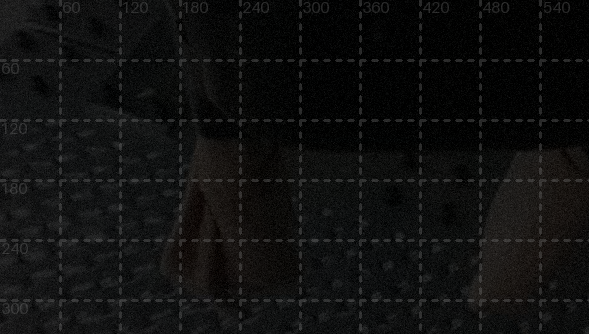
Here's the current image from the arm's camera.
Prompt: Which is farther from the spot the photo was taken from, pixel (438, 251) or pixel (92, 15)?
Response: Pixel (92, 15)

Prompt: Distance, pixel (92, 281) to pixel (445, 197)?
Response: 18.6 centimetres

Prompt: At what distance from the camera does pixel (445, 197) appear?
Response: 39.9 centimetres

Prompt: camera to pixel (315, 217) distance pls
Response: 38.7 centimetres

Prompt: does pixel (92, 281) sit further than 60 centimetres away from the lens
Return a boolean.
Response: False

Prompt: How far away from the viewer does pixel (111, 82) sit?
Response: 44.3 centimetres

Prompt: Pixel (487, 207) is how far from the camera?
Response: 39.6 centimetres

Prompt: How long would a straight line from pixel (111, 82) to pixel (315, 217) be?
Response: 14.8 centimetres

